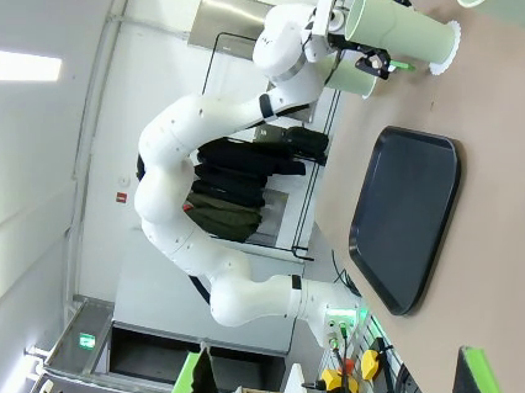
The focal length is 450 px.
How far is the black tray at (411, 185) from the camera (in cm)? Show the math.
Real span ≈ 26.4 cm
Edges: (378, 293), (426, 134)
Apparent span = √((426 - 378)² + (293 - 134)²) = 166 px
Distance from the camera = focal length × real span / apparent span = 450 × 26.4 / 166 = 71.6 cm
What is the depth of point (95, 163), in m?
4.147
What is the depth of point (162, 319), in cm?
454.8
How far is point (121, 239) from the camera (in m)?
4.426
